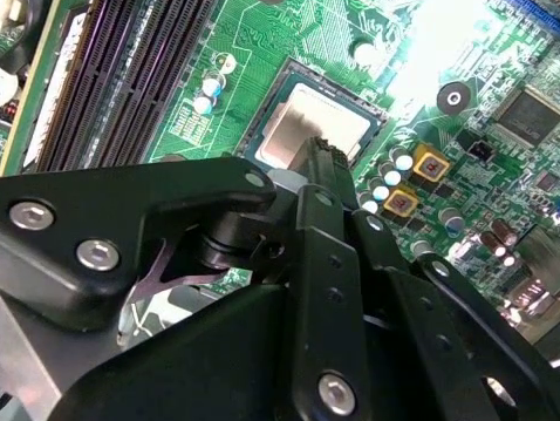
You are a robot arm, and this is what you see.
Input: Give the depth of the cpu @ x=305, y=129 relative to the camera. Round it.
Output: 17 centimeters
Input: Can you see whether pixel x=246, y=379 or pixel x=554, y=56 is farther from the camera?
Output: pixel x=554, y=56
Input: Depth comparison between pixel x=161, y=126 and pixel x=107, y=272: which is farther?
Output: pixel x=161, y=126
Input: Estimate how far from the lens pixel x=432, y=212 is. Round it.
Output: 19 centimeters
